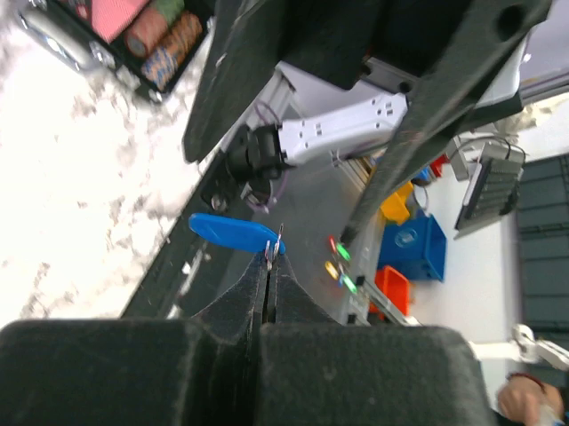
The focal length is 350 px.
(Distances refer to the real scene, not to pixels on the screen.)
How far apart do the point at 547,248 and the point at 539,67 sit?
1.890m

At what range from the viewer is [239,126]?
0.698 metres

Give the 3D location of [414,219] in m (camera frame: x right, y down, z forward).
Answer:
(0.917, 0.017, 2.493)

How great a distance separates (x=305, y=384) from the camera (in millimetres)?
30

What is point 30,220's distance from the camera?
413 millimetres

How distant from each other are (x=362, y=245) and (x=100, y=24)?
76.8cm

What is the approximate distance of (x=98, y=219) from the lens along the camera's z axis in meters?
0.471

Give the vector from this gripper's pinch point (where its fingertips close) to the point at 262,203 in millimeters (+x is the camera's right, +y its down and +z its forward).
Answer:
(-42, -46, 556)

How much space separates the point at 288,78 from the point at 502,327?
1.983 m

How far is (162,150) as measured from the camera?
1.846 ft

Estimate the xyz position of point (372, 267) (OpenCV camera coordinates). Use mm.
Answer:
(245, 145, 1000)

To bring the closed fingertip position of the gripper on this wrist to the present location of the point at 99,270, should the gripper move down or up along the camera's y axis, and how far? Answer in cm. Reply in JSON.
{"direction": "down", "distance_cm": 5.2}

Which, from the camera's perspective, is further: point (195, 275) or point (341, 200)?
point (341, 200)

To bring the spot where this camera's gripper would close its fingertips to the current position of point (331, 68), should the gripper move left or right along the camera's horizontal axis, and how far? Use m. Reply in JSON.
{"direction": "right", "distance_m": 0.027}

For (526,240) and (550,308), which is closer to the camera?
(550,308)

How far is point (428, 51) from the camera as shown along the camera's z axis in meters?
0.148

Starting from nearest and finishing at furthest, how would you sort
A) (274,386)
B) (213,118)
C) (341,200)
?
(274,386) → (213,118) → (341,200)

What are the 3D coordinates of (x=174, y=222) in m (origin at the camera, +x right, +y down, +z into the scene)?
(-0.180, 0.008, 0.559)

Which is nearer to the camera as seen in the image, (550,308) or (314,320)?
(314,320)

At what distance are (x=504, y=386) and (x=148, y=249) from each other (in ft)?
3.627

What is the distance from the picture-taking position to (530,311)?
196.3 centimetres

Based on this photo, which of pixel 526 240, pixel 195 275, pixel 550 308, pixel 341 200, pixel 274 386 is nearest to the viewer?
pixel 274 386

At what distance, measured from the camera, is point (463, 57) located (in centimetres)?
10.1

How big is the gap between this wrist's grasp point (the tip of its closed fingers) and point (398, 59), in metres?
0.106

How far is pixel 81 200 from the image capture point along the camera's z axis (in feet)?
1.505

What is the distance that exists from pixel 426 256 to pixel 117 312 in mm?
2124

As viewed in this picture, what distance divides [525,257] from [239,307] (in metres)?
2.558
